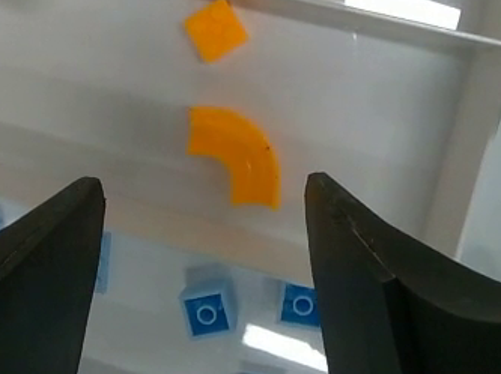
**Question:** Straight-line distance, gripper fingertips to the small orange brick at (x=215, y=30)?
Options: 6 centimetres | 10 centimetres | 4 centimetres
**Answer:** 6 centimetres

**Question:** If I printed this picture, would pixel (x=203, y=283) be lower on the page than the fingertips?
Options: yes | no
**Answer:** yes

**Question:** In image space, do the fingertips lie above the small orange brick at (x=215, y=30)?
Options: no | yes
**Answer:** no

